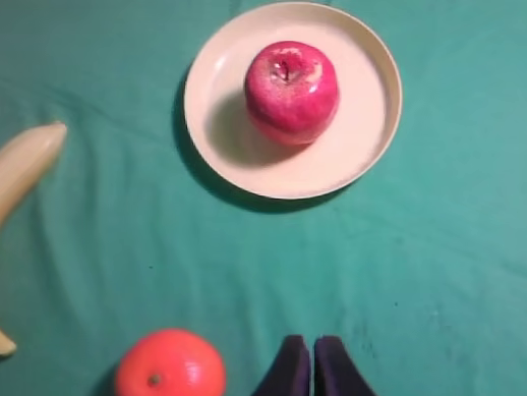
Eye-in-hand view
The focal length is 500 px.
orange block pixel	Not visible.
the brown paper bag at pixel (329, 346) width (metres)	Not visible.
